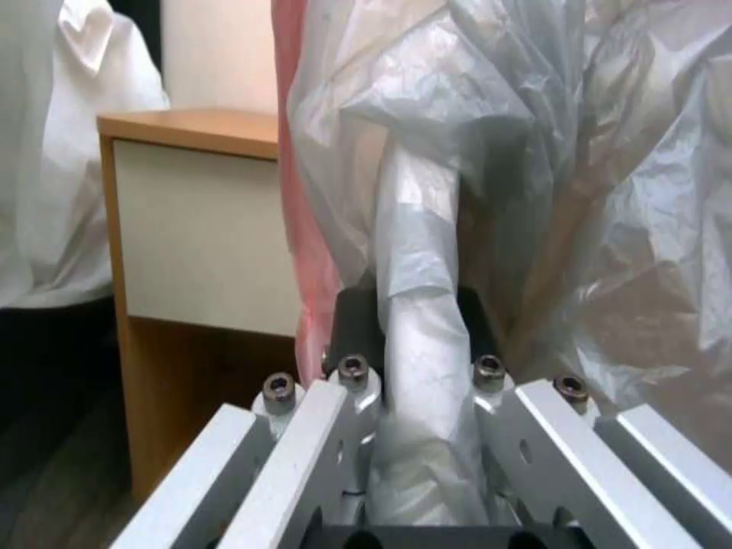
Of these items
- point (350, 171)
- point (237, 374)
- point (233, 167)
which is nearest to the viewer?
point (350, 171)

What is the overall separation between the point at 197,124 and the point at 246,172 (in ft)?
0.271

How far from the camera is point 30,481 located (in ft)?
1.770

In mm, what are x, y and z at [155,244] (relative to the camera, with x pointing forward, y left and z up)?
(393, 223, 24)

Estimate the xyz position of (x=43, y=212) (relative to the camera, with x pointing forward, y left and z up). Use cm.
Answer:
(37.0, 32.4, 4.7)

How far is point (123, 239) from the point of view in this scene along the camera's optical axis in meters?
0.392

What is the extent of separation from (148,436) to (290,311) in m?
0.249

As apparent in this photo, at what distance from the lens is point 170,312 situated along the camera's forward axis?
0.415m

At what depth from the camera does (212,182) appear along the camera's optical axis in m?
0.371

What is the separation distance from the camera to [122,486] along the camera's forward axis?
1.845 feet

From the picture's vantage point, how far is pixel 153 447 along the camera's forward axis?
0.500 metres

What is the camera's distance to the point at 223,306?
41.2 centimetres

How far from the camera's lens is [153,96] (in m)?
0.582

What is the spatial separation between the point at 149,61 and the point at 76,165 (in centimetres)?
24.9

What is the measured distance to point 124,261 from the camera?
400 millimetres

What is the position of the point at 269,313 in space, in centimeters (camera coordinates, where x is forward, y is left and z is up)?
(41.3, 10.7, -3.3)

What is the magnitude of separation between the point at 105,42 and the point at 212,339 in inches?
15.21

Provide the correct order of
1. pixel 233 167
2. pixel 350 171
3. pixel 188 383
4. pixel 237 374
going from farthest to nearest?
pixel 237 374 → pixel 188 383 → pixel 233 167 → pixel 350 171

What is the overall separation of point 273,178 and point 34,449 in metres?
0.526

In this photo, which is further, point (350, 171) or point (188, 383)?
point (188, 383)

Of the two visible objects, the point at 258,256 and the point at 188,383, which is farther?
the point at 188,383

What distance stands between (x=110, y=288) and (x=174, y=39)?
36.8 centimetres

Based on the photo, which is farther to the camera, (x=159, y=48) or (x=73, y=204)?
(x=159, y=48)
